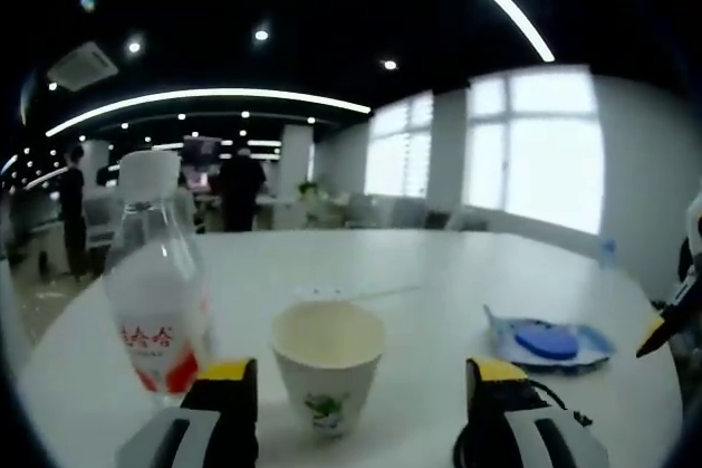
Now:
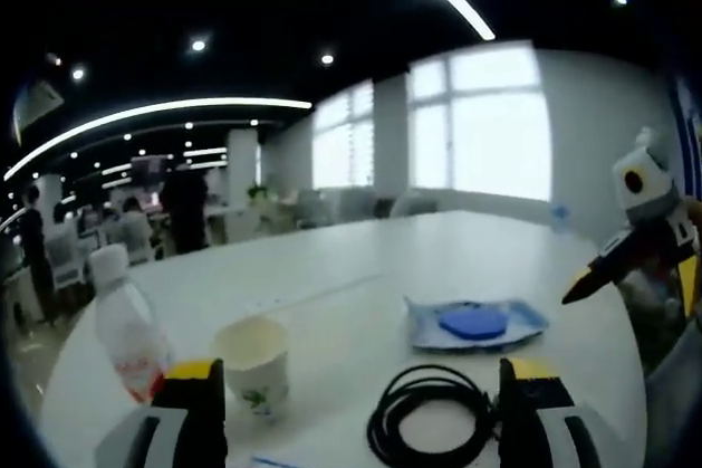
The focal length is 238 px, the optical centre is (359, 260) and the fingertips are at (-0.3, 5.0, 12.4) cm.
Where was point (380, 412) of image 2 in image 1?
[473, 430]
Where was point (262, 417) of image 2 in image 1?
[325, 430]
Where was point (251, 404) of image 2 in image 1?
[315, 414]
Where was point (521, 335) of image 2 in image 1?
[592, 359]
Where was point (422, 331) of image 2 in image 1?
[503, 344]
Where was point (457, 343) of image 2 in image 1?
[537, 360]
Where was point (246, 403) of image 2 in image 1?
[306, 412]
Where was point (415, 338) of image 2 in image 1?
[498, 351]
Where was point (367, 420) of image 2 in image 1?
[453, 439]
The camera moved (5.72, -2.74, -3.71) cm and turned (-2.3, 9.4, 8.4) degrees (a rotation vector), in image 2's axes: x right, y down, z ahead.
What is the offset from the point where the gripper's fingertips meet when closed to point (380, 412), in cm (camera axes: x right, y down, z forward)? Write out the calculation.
Match in image 1: (473, 430)
Lens distortion: too large to triangulate
Depth by eye ≈ 17.0 cm
Right of the camera ≈ 1.7 cm
Down from the camera ≈ 12.8 cm
From the fingertips = (right, down, depth) - fingertips = (1.7, 12.8, 17.0) - (-0.3, 5.0, 12.4) = (2.0, 7.8, 4.6) cm
Between the fingers? no
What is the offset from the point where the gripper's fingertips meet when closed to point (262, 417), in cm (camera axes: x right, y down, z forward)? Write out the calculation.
Match in image 1: (325, 430)
Lens distortion: too large to triangulate
Depth by eye ≈ 16.2 cm
Right of the camera ≈ -8.5 cm
Down from the camera ≈ 13.7 cm
From the fingertips = (right, down, depth) - fingertips = (-8.5, 13.7, 16.2) - (-0.3, 5.0, 12.4) = (-8.2, 8.7, 3.8) cm
Between the fingers? no
